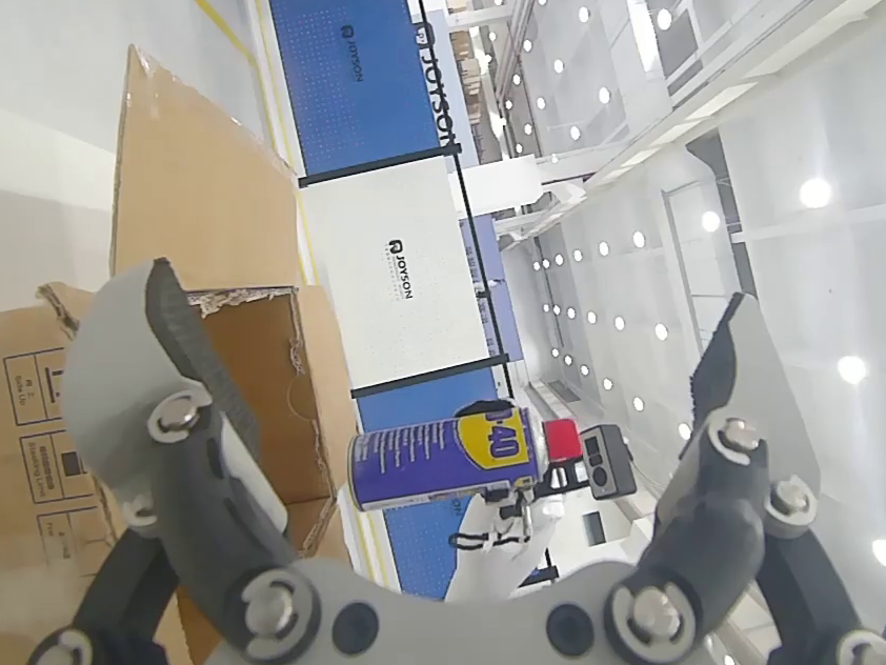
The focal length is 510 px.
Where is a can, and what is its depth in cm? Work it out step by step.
Pixel: (459, 457)
Opposite edges: (348, 471), (536, 445)
Span in the image = sqrt((536 - 348)^2 + (471 - 445)^2) = 190 px
Real span: about 16.0 cm
Distance from the camera = focal length * real span / span in the image = 510 * 16.0 / 190 = 42.9 cm
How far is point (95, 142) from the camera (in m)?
1.41
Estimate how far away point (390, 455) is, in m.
0.42
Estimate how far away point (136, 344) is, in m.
0.09
